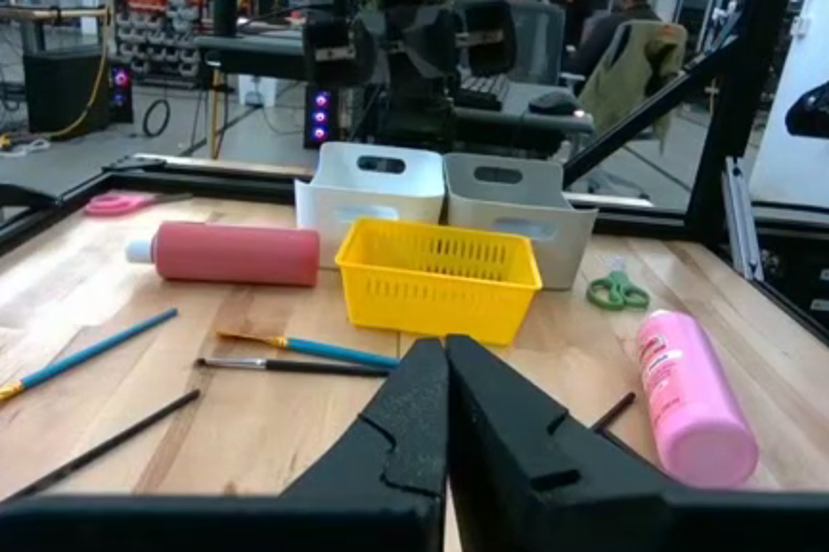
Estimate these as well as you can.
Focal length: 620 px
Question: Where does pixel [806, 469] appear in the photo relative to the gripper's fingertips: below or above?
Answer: below

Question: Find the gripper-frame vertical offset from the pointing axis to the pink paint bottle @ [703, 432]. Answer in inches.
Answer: 5.6 in down

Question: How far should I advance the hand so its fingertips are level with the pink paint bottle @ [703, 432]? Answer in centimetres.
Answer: 17.6 cm

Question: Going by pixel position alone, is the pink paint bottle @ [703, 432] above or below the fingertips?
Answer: below

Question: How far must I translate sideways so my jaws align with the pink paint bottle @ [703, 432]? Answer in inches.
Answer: 6.2 in to the right

